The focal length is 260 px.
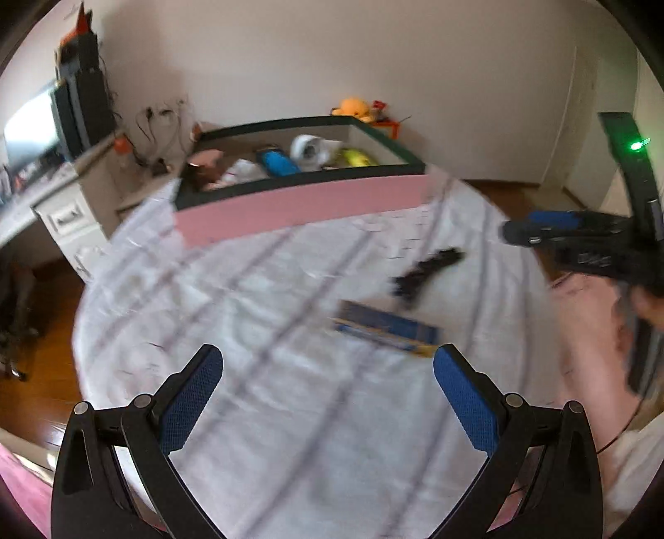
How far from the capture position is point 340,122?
410mm

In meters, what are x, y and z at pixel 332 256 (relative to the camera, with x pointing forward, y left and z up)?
(0.236, -0.006, 0.015)

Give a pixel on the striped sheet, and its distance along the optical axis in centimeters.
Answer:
(257, 299), 20.0 centimeters

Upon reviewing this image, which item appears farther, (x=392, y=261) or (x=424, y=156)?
(x=424, y=156)

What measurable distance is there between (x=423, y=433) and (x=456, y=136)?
1.98m

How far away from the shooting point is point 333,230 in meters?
0.26

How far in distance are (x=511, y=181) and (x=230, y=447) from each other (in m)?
2.94

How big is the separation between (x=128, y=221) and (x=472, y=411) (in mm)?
402

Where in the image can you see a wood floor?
(37, 373)

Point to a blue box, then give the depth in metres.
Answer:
(385, 327), 0.173 metres

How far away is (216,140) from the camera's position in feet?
1.18

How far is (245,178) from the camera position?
0.26m

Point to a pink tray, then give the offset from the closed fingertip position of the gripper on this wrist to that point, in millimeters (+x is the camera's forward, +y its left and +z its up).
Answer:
(299, 203), offset (119, 26, 104)

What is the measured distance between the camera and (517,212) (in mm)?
1713

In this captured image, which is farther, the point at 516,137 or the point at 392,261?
the point at 516,137

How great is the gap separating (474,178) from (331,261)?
2.23 metres

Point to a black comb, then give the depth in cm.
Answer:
(427, 272), 21.6 cm

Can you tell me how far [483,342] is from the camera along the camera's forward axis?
0.17m

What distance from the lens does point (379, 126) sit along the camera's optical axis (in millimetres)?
1124

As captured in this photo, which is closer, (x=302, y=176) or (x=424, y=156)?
(x=302, y=176)

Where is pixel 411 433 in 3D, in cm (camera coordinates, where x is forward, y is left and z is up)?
(12.9, -5.3, -10.0)

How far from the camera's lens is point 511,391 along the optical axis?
0.14 meters
